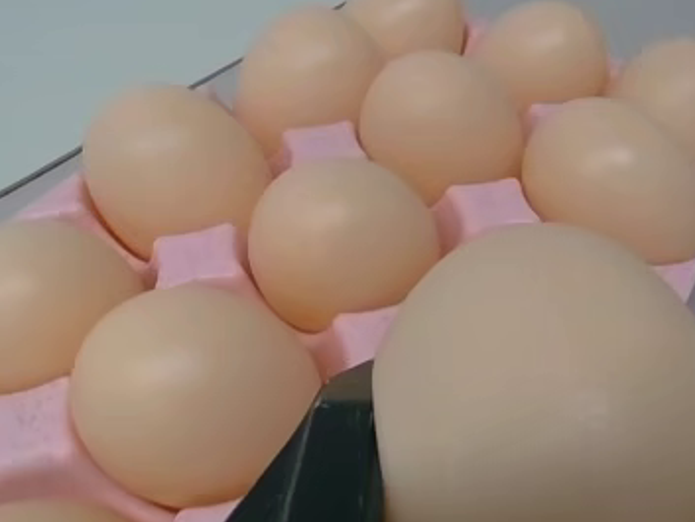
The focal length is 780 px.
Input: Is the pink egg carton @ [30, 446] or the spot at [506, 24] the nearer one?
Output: the pink egg carton @ [30, 446]
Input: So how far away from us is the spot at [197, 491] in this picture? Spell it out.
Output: five inches
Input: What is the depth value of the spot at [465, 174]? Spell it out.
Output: seven inches
